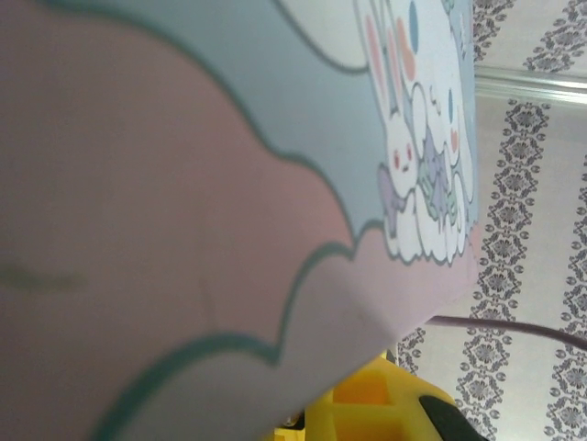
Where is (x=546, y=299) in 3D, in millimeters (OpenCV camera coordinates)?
(427, 126, 588)

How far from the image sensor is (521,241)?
61.1 cm

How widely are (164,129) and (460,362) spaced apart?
26.70 inches

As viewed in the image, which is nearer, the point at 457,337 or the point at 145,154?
the point at 145,154

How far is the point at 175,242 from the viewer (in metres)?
0.039

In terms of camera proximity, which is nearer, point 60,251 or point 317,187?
point 60,251

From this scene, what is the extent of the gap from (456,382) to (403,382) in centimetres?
62.8

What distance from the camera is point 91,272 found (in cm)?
3.3

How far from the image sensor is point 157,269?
0.123 feet

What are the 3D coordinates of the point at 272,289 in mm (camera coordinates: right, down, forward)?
(-2, 9, 49)

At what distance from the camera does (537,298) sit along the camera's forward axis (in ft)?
1.940

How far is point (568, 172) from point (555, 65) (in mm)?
181

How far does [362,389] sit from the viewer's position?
0.070 m

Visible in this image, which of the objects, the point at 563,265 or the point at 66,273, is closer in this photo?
the point at 66,273

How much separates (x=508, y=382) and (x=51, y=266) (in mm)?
711

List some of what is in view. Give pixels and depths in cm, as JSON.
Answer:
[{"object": "tin lid", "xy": [184, 184], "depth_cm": 4.0}]

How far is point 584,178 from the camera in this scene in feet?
2.000

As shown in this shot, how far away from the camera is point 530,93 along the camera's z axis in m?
0.639
